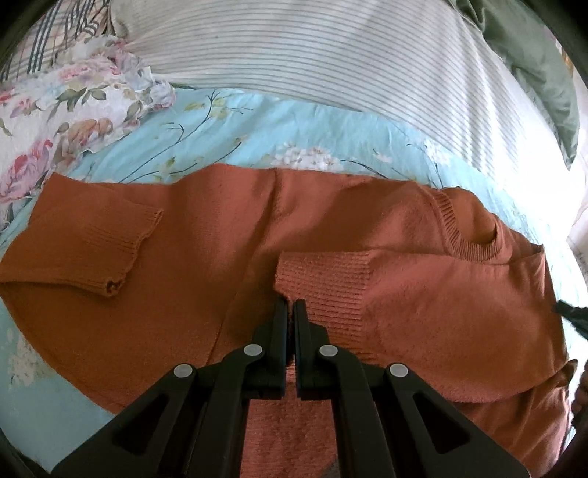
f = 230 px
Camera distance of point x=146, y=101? approximately 24.3 centimeters
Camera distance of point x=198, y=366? approximately 9.8 centimeters
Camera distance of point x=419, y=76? approximately 22.9 centimeters
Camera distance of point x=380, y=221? approximately 16.0 centimeters
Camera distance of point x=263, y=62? approximately 25.1 centimeters
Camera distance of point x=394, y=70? approximately 23.3 centimeters
